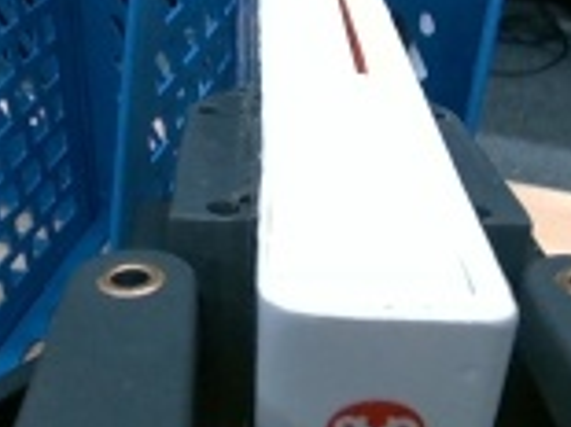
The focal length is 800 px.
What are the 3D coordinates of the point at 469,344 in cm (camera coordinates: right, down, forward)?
(1.5, 1.0, 6.5)

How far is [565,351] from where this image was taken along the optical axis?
2.73 inches

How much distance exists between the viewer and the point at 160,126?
0.731 ft

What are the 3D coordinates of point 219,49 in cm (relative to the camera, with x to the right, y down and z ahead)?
(-2.2, -5.4, 26.1)

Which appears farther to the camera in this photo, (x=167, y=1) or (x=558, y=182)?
(x=558, y=182)

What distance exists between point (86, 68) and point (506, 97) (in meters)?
1.470

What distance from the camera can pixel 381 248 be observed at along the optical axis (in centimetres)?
7.0

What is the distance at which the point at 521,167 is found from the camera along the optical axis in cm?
149.9

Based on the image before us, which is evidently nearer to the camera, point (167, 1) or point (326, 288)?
point (326, 288)

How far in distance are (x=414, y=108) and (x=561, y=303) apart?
28mm

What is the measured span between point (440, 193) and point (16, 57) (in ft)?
0.817

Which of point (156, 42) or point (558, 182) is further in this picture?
point (558, 182)

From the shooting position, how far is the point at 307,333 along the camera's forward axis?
0.064m

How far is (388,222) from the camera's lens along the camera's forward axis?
73 millimetres

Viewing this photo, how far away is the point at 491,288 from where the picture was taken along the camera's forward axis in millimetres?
67

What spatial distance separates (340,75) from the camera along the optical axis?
9.6cm

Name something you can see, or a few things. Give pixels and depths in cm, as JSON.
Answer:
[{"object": "book", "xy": [348, 149], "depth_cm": 8.3}]

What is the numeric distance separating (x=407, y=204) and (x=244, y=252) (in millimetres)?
18
